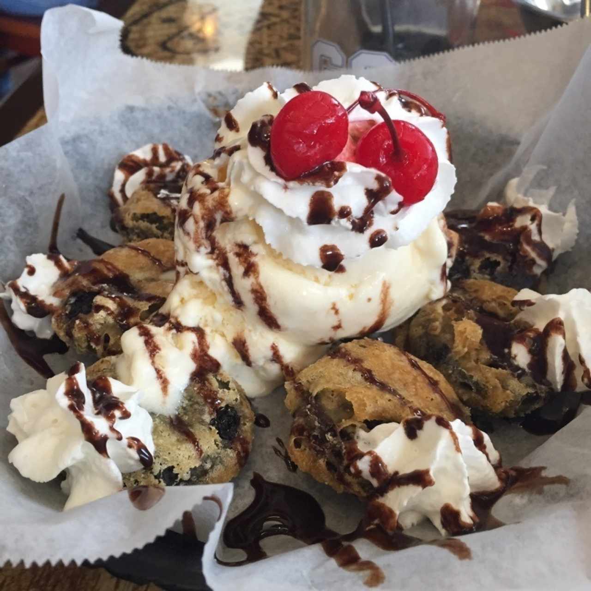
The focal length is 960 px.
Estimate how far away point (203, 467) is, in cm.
28.4
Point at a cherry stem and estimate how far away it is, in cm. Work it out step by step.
Position in the image: (379, 108)
Opposite edges: (363, 90), (403, 155)
Apparent size = √((403 - 363)² + (155 - 90)²) = 76 px
Physical size ≈ 2.2 cm
Depth = focal length × physical size / apparent size = 960 × 2.2 / 76 = 27.8 cm
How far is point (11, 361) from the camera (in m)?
0.318
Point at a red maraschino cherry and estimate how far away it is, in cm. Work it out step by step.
Position in the image: (398, 153)
Opposite edges: (359, 95), (426, 193)
Apparent size = √((426 - 359)² + (193 - 95)²) = 119 px
Physical size ≈ 3.4 cm
Depth = focal length × physical size / apparent size = 960 × 3.4 / 119 = 27.4 cm
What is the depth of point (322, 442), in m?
0.282
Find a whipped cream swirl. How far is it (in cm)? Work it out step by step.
Position in the image: (331, 187)
Opposite edges: (217, 147), (446, 202)
Apparent size = √((446 - 217)² + (202 - 147)²) = 236 px
Physical size ≈ 6.9 cm
Depth = focal length × physical size / apparent size = 960 × 6.9 / 236 = 28.1 cm
